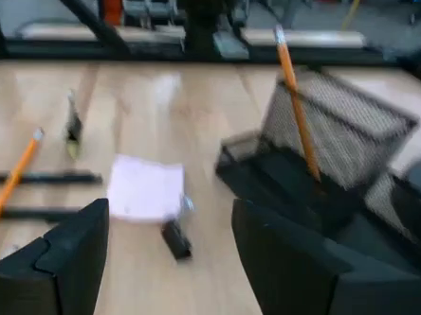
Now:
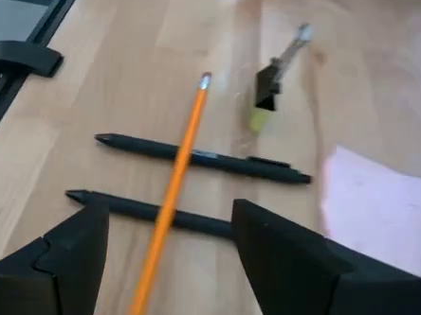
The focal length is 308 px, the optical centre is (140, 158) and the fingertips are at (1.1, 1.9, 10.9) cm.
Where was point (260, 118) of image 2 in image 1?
[72, 149]
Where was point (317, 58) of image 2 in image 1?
[124, 110]
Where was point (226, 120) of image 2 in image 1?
[56, 155]
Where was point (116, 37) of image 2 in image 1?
out of view
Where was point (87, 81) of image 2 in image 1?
out of view
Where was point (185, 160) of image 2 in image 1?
[16, 177]
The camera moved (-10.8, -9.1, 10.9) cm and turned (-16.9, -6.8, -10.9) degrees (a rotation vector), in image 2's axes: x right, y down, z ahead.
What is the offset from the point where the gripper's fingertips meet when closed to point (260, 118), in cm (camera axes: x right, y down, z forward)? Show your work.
In image 1: (72, 149)
Lens distortion: small
Corrected for the turn = (72, 149) rotated by (16.9, 6.8, 10.9) degrees = (119, 46)
Parallax in x = 119 - 260 = -141 px
Pixels from centre = 119 - 140 = -21 px
Depth = (focal length * move right - pixels from centre * move ahead) / parallax = (308 * (-10.8) - (-21) * 10.9) / (-141) = (-3326.4 - (-228.9)) / (-141) = -3097.5 / (-141) = 22.0 cm
Right of the camera = (x - centre x) * depth / focal length = (260 - 140) * 22.0 / 308 = 8.6 cm
Down from the camera = (y - centre y) * depth / focal length = (118 - 158) * 22.0 / 308 = -2.9 cm
From the fingertips = (right, down, depth) - fingertips = (8.6, -2.9, 22.0) - (1.1, 1.9, 10.9) = (7.5, -4.8, 11.1) cm
Is that point where the fingertips would close? no
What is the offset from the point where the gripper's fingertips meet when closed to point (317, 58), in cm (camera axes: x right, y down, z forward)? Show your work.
In image 1: (124, 110)
Lens distortion: small
Corrected for the turn = (124, 110) rotated by (16.9, 6.8, 10.9) degrees = (180, 11)
Parallax in x = 180 - 317 = -137 px
Pixels from centre = 180 - 140 = 40 px
Depth = (focal length * move right - pixels from centre * move ahead) / parallax = (308 * (-10.8) - 40 * 10.9) / (-137) = (-3326.4 - 436) / (-137) = -3762.4 / (-137) = 27.5 cm
Right of the camera ≈ 16.0 cm
Down from the camera ≈ -9.1 cm
From the fingertips = (right, down, depth) - fingertips = (16.0, -9.1, 27.5) - (1.1, 1.9, 10.9) = (14.9, -11.0, 16.6) cm
Is that point where the fingertips would close? no
